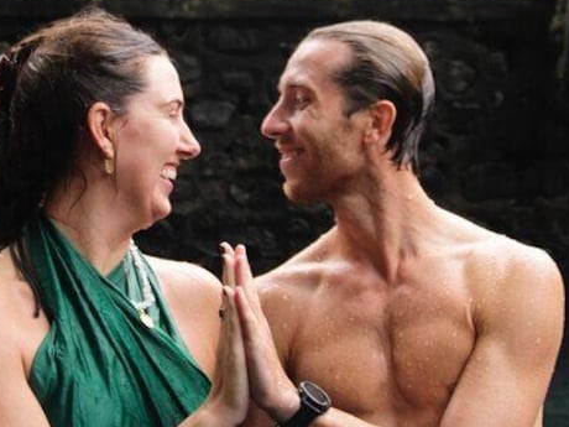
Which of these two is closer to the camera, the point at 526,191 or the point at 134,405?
the point at 134,405

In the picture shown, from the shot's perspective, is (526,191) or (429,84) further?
(526,191)

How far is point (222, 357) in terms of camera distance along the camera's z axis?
277 cm

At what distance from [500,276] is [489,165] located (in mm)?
6687

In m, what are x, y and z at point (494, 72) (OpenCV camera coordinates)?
(1.03, -0.69, 9.69)

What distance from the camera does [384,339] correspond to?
10.7 feet

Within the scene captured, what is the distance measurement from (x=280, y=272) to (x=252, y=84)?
6.29 metres

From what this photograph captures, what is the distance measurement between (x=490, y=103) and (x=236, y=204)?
4.42 ft

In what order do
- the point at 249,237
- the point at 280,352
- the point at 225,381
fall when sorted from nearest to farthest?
the point at 225,381
the point at 280,352
the point at 249,237

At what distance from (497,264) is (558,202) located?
6724 mm

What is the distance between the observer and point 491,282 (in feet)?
10.4

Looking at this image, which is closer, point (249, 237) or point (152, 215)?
point (152, 215)

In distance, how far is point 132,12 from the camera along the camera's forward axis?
30.8ft

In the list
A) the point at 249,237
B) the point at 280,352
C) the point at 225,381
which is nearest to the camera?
the point at 225,381

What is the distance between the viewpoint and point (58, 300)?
112 inches

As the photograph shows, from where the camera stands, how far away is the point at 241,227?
9698mm

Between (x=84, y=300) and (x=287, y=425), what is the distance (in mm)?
346

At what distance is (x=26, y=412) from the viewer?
8.98ft

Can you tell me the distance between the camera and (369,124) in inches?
125

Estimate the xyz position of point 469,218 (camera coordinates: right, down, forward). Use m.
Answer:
(0.91, 0.02, 9.76)

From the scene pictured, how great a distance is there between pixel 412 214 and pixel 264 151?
641 centimetres

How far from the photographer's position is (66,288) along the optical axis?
288 centimetres

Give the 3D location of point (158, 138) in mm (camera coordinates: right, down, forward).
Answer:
(-183, -110, 2888)
